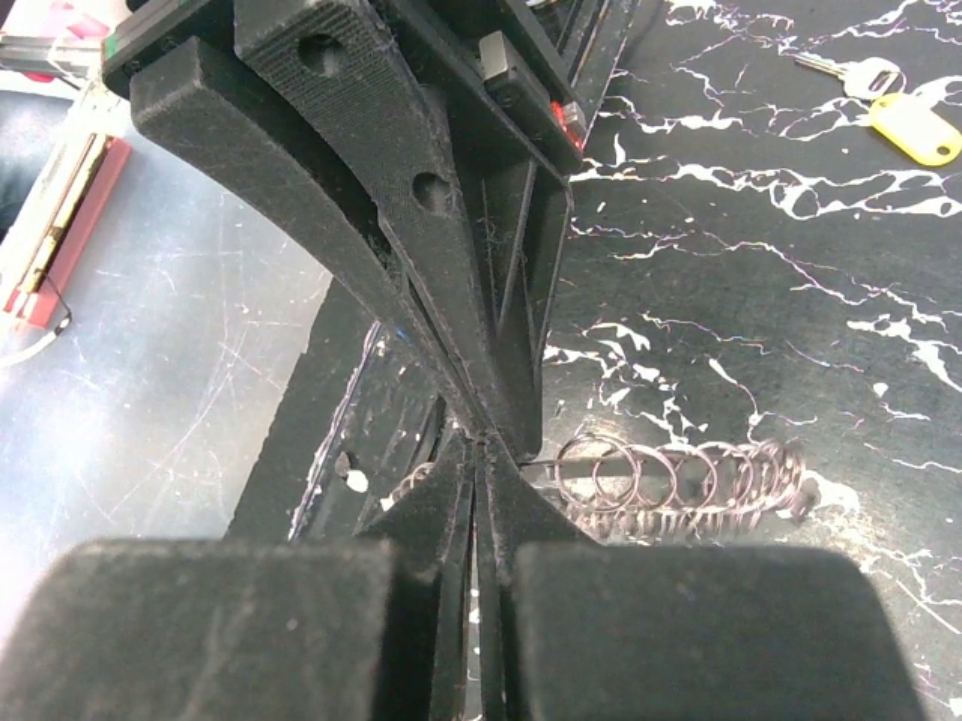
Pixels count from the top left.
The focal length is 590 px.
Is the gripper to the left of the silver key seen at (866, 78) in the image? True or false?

True

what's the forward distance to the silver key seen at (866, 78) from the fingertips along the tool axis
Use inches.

~9.7 inches

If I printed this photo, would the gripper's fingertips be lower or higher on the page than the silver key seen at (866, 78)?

Lower

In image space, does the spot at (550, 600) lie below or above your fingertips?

Below

